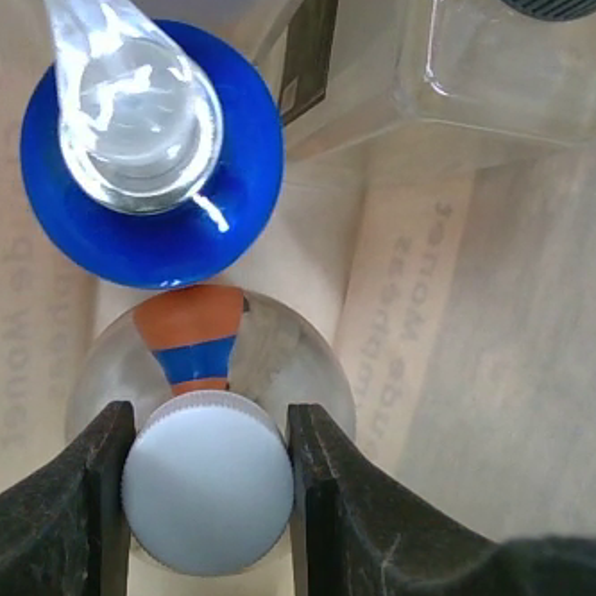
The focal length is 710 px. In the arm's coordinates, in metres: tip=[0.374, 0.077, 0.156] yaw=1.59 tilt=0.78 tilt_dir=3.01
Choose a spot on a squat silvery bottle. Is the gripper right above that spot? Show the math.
Squat silvery bottle: pixel (204, 364)
Where the gripper would land: (214, 413)
Offset right in the image: about 0.000 m
Offset up in the image: about 0.008 m
Image right, in the arm's axes = (cos(yaw), sin(yaw)) = (cos(1.59), sin(1.59)) = (-0.019, 1.000)
Image up, in the arm's axes = (-sin(yaw), cos(yaw)) = (-1.000, -0.019)
Move = offset right * image right + offset up * image up = 0.000 * (-0.019, 1.000) + 0.008 * (-1.000, -0.019) = (-0.008, 0.000) m
Goal = tip + move = (0.374, 0.077) + (-0.008, 0.000) = (0.366, 0.077) m
Length of the move = sqrt((-0.008)^2 + 0.000^2) = 0.008 m
Lined up (within 0.02 m)? 0.008 < 0.02, so yes
